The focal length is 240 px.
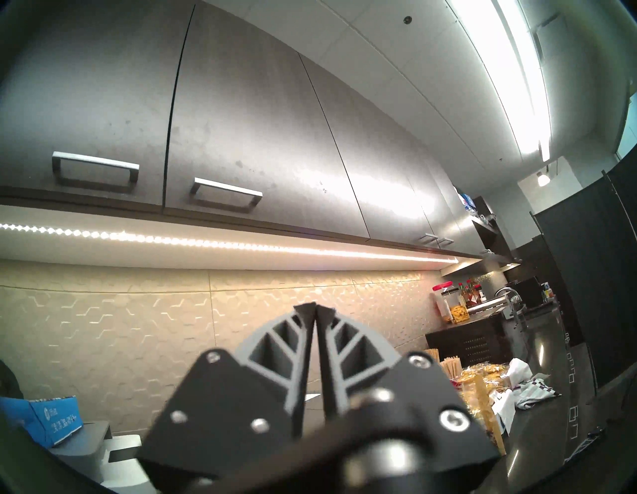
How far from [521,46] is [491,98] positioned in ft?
2.421

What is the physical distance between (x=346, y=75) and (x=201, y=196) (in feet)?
6.632

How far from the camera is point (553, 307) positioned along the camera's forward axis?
2.262m

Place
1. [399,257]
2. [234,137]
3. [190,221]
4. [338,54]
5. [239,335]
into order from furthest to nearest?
[338,54], [399,257], [239,335], [234,137], [190,221]

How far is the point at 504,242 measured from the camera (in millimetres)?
3067

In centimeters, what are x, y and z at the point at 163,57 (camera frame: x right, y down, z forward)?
(-31.6, -38.8, 40.6)

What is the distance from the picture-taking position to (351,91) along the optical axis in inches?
43.13

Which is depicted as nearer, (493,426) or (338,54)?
(493,426)

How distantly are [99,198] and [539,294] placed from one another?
160.20 inches

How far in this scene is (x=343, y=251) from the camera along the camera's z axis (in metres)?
0.742

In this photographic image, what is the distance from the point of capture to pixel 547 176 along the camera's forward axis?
4168mm

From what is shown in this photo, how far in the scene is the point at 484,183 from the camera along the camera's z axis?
14.607 feet

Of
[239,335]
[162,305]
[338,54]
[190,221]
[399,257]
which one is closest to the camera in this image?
[190,221]

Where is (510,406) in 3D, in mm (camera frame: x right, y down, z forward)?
(558, 459, 566)

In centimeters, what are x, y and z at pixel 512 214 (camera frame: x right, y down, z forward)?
(402.7, -67.5, 448.9)

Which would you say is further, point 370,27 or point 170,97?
point 370,27

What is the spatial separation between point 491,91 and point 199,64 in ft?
10.363

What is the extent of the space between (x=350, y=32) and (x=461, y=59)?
3.842 ft

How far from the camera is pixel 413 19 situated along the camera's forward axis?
1449 millimetres

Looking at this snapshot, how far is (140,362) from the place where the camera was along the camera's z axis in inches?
17.75

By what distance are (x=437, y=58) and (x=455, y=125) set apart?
114.1 centimetres

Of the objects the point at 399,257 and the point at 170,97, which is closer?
the point at 170,97

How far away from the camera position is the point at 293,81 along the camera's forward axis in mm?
727
